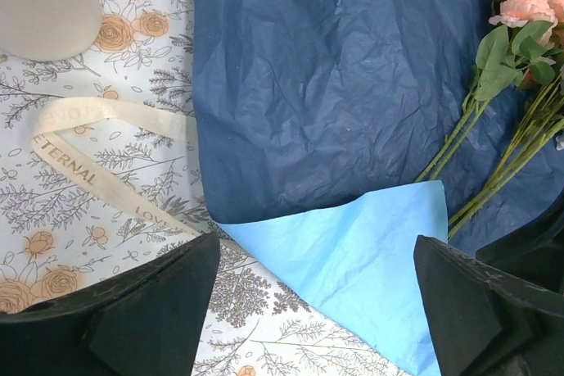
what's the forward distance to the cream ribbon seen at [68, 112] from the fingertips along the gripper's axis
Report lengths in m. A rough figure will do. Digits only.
0.17
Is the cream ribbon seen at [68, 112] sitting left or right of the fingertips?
left
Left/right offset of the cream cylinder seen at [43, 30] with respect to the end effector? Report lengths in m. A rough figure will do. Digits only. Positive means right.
-0.23
